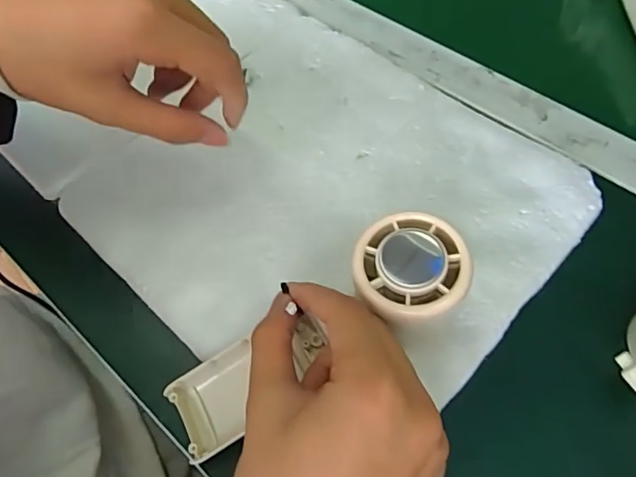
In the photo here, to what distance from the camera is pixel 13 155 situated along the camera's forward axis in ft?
1.132

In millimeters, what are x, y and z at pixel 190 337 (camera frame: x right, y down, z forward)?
(-74, 57, 279)

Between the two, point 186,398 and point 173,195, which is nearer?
point 186,398

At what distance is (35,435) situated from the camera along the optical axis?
295 millimetres

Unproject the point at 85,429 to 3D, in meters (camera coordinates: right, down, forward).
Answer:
(-0.152, 0.125, 0.315)

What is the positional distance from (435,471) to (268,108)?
0.261 m

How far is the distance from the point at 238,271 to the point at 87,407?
14.3cm

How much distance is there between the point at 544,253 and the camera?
0.942 ft

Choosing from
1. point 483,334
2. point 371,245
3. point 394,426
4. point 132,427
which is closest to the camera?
point 394,426

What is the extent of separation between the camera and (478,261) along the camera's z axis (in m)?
0.286

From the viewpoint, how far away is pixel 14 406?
28.0 cm

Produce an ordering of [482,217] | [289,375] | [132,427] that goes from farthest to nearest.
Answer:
1. [132,427]
2. [482,217]
3. [289,375]

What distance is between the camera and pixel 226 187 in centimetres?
32.2

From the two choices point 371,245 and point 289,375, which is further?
point 371,245

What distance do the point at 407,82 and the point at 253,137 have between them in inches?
4.76

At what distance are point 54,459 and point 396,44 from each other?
0.386m

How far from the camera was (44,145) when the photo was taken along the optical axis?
1.138ft

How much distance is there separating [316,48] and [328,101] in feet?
0.196

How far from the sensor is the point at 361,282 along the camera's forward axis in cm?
22.8

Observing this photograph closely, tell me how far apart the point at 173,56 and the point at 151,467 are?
29.7 cm

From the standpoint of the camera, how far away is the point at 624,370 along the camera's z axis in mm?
241

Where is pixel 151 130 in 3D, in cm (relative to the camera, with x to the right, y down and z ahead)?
(-8.6, -5.6, 25.2)
